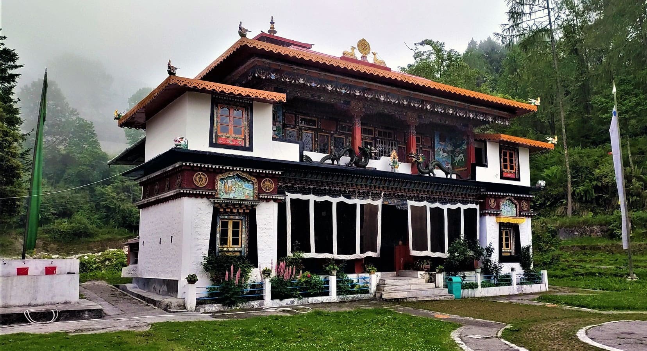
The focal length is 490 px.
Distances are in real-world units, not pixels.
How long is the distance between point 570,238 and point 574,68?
16.3m

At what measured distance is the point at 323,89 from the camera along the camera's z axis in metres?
16.3

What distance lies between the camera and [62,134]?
250ft

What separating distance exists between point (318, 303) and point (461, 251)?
5879 mm

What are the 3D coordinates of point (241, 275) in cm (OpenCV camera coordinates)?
(-226, 274, 1356)

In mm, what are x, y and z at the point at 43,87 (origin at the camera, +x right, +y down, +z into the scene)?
(-8507, -2660, 15008)

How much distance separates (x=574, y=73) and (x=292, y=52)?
31.0 m

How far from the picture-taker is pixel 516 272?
19594mm

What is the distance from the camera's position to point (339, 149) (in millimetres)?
16578

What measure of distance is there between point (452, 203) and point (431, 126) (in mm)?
3405

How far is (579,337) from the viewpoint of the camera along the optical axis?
9320 mm

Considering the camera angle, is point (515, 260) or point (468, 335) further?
point (515, 260)

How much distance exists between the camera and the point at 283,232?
15.2 meters

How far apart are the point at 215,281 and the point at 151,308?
173cm

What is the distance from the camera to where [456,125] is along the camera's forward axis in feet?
64.9

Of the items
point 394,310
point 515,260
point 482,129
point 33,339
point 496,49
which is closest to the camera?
point 33,339

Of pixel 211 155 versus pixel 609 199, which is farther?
pixel 609 199

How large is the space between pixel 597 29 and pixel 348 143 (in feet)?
80.8

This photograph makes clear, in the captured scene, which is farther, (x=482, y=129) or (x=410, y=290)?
(x=482, y=129)

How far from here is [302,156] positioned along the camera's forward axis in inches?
615

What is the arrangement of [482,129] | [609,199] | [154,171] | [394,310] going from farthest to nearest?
[482,129], [609,199], [154,171], [394,310]

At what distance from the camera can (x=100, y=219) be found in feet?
157

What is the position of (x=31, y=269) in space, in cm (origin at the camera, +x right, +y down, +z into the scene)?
(-754, 242, 1273)
